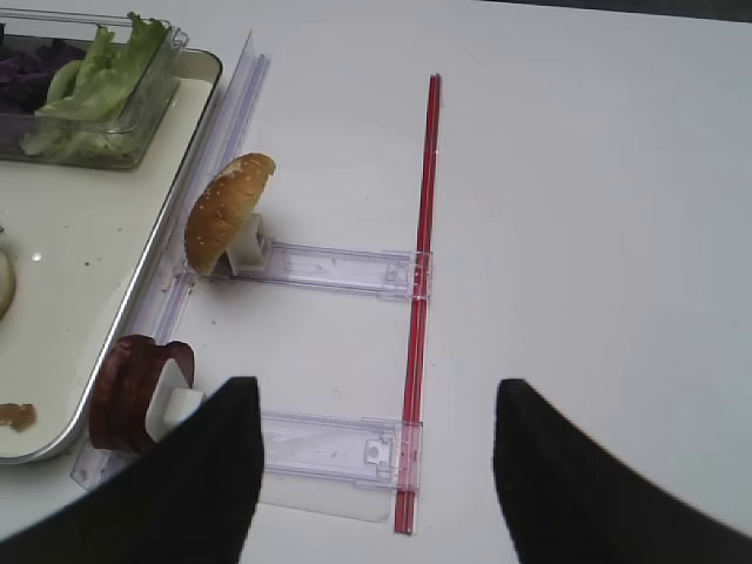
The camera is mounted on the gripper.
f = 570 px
1. In order to align with the pale bun disc located at x=220, y=212, should the arm translate left or right?
Left
2. How far in front of the end effector tip, along its axis, is the pale bun disc located at x=220, y=212? Report lengths in centimetres.
Roughly 22.9 cm
